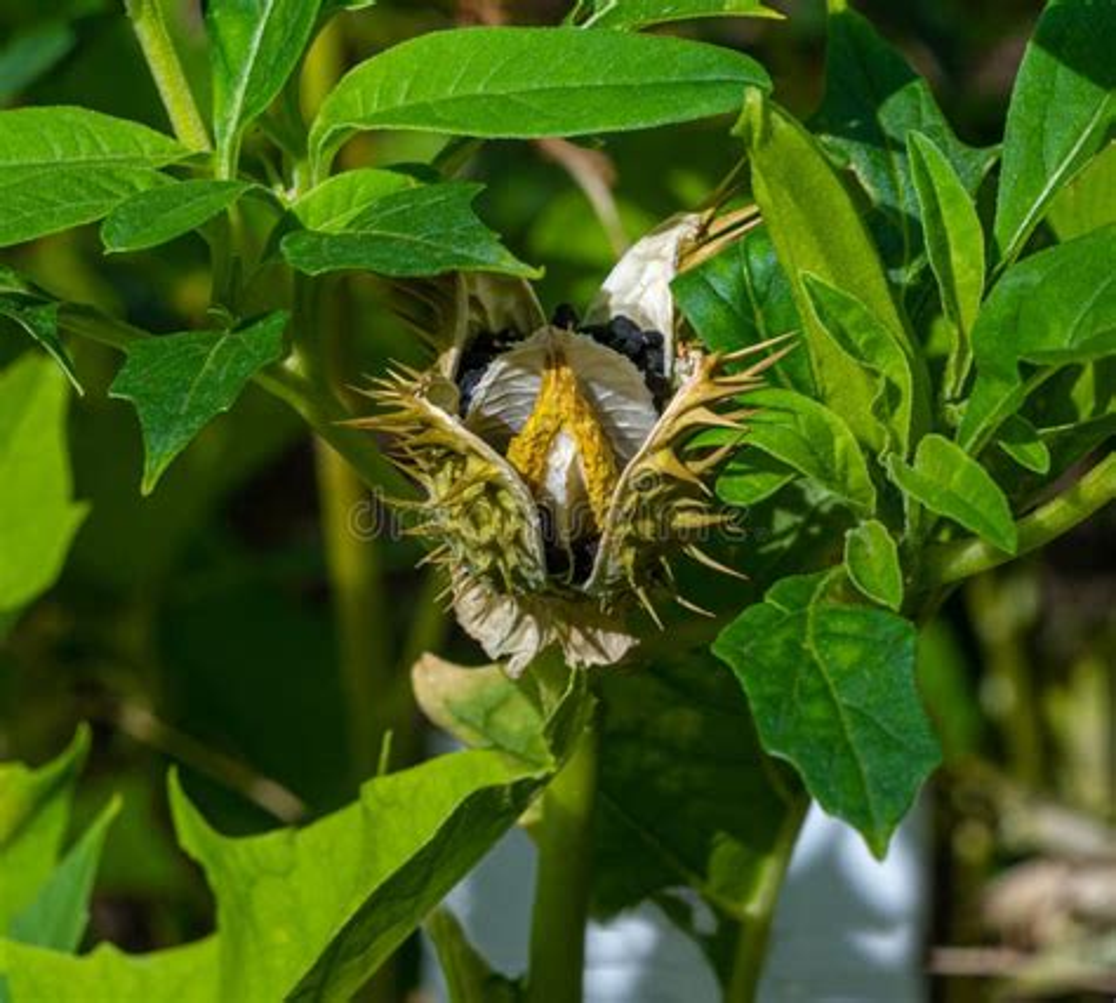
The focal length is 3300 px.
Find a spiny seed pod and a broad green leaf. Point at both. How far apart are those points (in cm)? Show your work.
Spiny seed pod: pixel (563, 453), depth ≈ 38.5 cm
Broad green leaf: pixel (533, 85), depth ≈ 37.4 cm
Offset in the image plane ≈ 4.2 cm
Depth offset = 38.5 - 37.4 = 1.1 cm
Total distance = √(offset in the image plane² + depth offset²) = √(4.2² + 1.1²) = 4.3 cm
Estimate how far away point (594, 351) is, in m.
0.393
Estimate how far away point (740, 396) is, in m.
0.389
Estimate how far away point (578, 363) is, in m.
0.392
